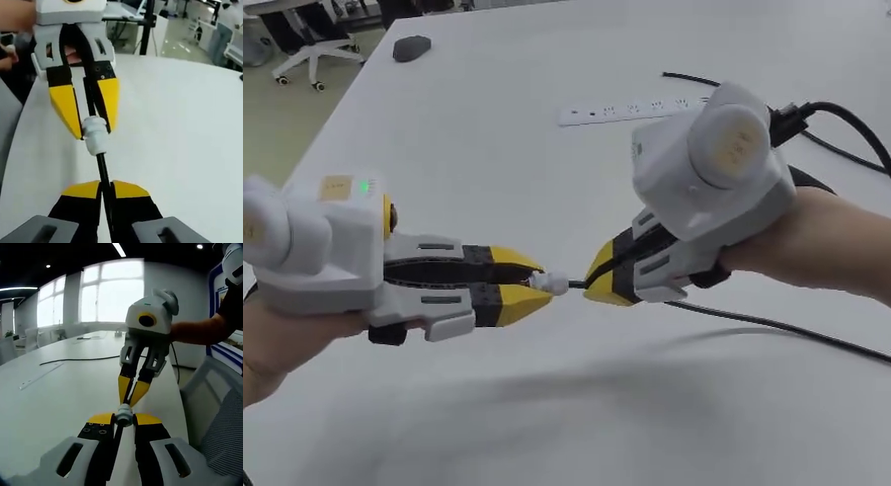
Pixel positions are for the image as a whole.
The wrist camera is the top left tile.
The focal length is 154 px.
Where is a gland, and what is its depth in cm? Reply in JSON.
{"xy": [93, 131], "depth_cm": 12.0}
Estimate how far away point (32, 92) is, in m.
0.356
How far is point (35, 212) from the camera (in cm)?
16.2
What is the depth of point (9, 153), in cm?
22.8
